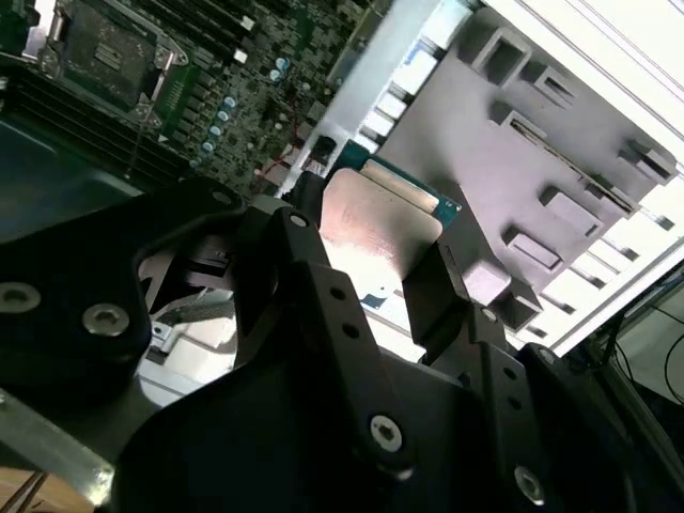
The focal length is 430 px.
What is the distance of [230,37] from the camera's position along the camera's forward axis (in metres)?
0.302

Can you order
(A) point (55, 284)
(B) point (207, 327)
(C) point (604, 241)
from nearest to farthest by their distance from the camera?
(A) point (55, 284), (B) point (207, 327), (C) point (604, 241)

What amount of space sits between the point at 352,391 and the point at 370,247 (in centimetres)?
8.9

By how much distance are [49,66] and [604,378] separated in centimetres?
131.3

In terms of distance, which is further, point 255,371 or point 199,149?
point 199,149

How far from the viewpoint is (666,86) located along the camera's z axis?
327mm

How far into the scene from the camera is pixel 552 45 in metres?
0.314

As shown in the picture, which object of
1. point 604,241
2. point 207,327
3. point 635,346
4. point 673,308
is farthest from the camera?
point 635,346

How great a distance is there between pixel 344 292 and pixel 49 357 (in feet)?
0.175

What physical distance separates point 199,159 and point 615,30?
0.333 m

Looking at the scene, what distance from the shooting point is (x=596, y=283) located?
1.400 ft

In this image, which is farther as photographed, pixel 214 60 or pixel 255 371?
pixel 214 60

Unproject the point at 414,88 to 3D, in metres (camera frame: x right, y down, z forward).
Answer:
(0.058, -0.130, 0.334)

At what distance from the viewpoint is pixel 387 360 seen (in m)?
0.088

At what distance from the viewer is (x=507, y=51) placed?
0.962 ft

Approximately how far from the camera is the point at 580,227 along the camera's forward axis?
372mm

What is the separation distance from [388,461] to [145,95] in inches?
13.48

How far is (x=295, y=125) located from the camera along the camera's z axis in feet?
1.075

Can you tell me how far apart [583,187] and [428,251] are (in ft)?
0.930

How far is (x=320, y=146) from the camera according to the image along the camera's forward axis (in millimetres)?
190

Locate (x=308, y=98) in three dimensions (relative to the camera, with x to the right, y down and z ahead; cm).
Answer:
(-2.5, -11.7, 32.1)

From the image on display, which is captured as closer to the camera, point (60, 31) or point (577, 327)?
point (60, 31)

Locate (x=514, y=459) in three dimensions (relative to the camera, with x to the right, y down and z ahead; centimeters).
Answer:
(3.0, 3.5, 7.2)
